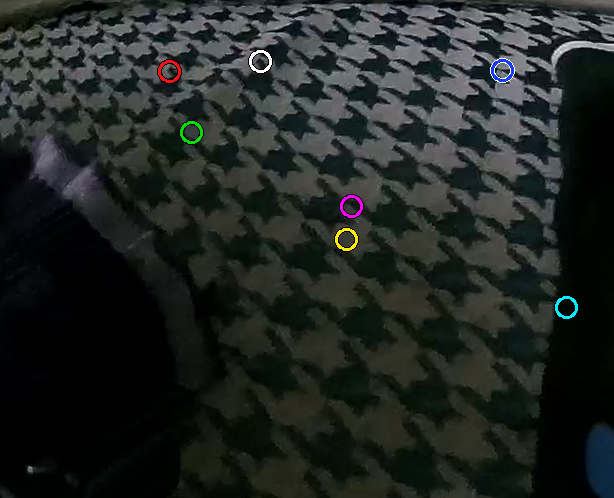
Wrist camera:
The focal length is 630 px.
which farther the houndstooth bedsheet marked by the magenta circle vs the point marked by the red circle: The point marked by the red circle
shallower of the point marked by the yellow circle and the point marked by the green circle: The point marked by the yellow circle
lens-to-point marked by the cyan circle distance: 17 cm
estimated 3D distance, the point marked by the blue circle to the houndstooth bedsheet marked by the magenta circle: 10 cm
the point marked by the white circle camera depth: 28 cm
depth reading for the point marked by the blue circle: 26 cm
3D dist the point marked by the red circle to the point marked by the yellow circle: 14 cm
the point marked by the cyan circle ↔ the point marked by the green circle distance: 16 cm
